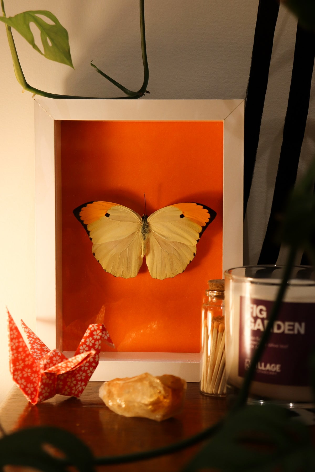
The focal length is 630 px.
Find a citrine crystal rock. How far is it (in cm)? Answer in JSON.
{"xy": [145, 395], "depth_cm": 34.8}
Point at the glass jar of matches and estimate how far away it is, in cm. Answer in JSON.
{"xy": [213, 341], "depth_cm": 38.5}
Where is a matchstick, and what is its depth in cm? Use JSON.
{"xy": [205, 356], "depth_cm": 38.8}
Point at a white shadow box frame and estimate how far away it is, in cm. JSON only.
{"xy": [53, 216], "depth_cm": 42.7}
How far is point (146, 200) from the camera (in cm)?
43.8
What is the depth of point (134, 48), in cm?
45.0
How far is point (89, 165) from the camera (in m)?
0.438
